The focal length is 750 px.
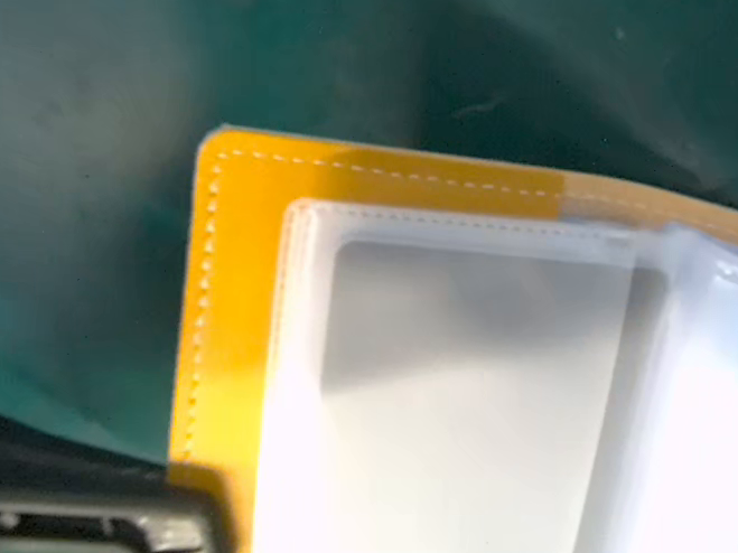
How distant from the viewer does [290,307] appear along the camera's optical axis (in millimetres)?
118

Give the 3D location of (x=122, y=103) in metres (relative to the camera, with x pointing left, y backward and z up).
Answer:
(0.059, -0.182, 0.041)

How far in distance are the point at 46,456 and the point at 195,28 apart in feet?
0.281

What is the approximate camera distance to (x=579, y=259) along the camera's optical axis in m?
0.117

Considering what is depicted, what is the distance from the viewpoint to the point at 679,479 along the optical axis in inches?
4.92

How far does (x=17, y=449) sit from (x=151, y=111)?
78 millimetres

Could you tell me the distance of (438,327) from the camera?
0.120 metres

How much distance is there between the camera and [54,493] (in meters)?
0.125

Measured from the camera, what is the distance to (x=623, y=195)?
0.384 ft

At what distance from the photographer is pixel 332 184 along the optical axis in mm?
113

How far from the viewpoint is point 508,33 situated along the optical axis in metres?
0.129

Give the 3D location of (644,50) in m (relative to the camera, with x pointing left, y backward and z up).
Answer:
(-0.046, -0.119, 0.036)

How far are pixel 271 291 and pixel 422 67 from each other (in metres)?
0.051

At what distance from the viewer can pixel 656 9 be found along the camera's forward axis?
0.116m

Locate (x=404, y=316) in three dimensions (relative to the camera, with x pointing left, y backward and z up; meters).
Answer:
(-0.006, -0.118, -0.005)

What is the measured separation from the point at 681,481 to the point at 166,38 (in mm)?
134
